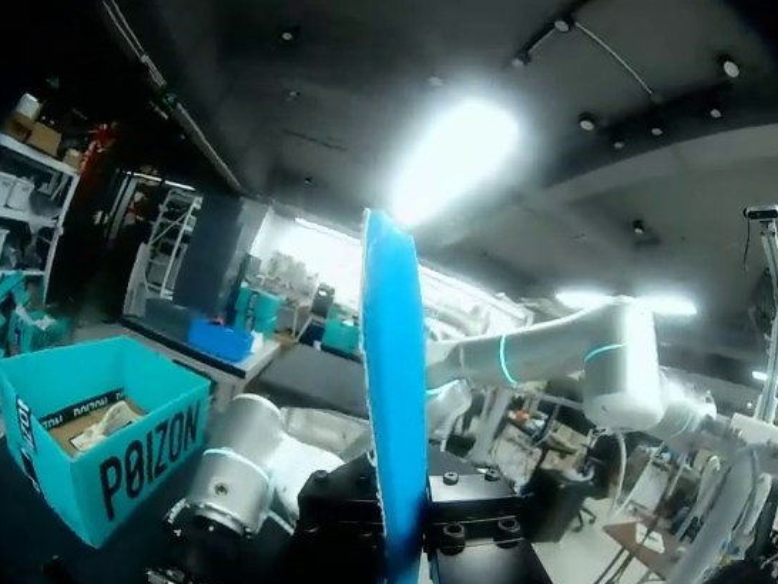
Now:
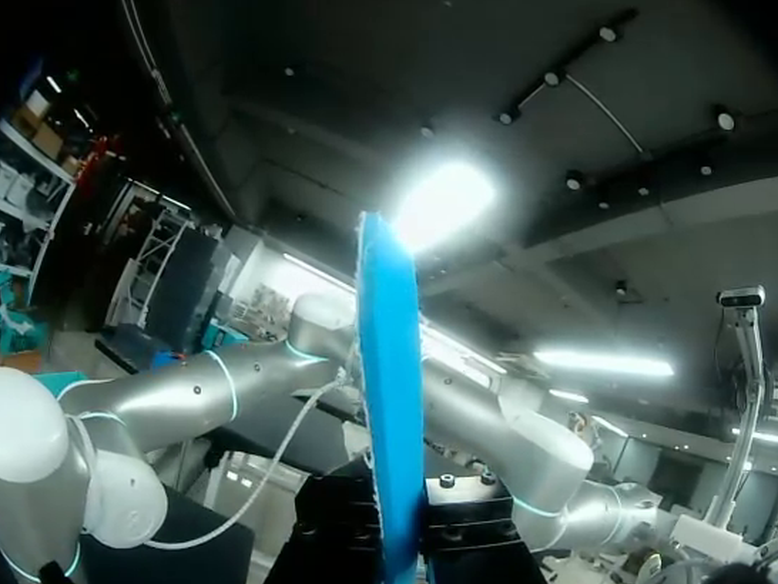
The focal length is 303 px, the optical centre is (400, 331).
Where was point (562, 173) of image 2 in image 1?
[575, 115]
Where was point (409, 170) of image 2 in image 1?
[421, 120]
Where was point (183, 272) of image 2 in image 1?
[209, 239]
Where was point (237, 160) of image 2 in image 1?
[239, 131]
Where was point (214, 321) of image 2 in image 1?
[245, 284]
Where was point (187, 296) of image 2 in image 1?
[216, 262]
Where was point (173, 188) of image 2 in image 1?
[174, 172]
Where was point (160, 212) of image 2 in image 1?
[166, 194]
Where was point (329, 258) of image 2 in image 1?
[342, 217]
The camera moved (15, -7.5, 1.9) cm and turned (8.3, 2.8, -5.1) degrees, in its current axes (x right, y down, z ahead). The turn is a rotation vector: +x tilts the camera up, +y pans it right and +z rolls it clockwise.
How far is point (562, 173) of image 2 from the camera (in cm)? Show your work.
Same point in image 1: (575, 115)
Lens distortion: too large to triangulate
Depth by eye ≈ 182.5 cm
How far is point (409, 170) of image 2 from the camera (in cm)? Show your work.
Same point in image 1: (421, 120)
Lens distortion: too large to triangulate
Depth by eye ≈ 259.5 cm
